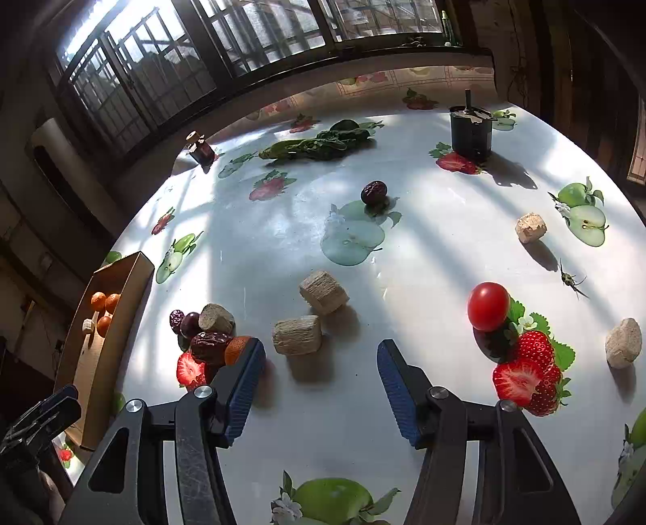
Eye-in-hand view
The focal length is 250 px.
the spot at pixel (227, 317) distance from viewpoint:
205 mm
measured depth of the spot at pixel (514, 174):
210 mm
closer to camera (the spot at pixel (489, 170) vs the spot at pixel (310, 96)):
The spot at pixel (489, 170)
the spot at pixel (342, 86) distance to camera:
433 mm
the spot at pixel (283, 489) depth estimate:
117 mm
